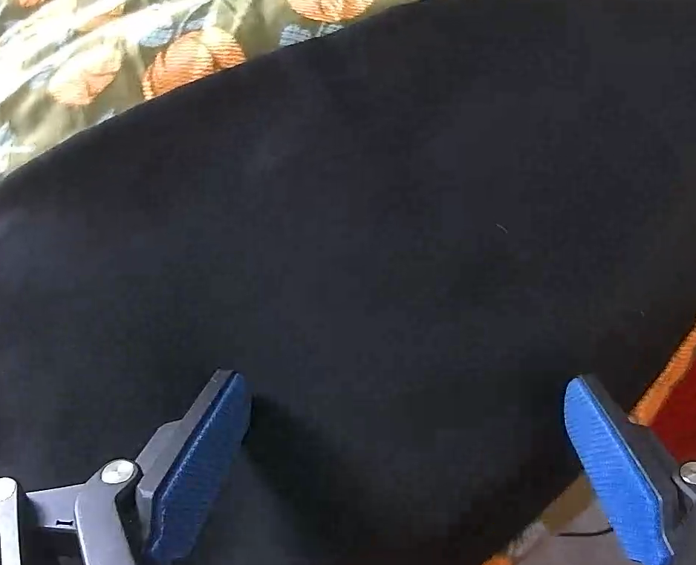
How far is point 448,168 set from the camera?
0.468 ft

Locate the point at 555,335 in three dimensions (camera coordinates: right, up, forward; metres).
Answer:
(0.059, -0.016, 0.121)

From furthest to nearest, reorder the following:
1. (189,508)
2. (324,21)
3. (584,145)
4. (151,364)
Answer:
(324,21)
(584,145)
(151,364)
(189,508)

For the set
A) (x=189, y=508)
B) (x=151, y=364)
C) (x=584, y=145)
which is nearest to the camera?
(x=189, y=508)

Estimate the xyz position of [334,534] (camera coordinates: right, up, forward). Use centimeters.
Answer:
(-0.5, -6.4, 10.4)

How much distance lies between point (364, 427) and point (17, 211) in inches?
5.85

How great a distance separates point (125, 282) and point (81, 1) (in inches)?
8.81

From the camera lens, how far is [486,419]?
11.3 centimetres

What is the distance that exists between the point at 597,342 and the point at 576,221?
4.0 centimetres

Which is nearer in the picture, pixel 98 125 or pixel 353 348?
pixel 353 348

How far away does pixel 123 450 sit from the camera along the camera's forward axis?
11.0 centimetres

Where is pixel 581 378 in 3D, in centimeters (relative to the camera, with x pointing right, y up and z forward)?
(5.9, -2.5, 10.4)

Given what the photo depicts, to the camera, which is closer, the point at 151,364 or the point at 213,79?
the point at 151,364

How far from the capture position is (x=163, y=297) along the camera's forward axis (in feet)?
0.422

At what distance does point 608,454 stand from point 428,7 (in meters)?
0.178

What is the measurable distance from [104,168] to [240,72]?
0.210 ft

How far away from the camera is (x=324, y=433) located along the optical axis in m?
0.114

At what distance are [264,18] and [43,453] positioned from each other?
18.6cm

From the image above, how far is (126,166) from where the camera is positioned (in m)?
0.148

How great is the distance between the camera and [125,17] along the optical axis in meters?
0.193

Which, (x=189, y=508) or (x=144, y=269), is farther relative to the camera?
(x=144, y=269)

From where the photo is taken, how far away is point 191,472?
81mm

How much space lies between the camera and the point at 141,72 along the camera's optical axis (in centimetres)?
16.8
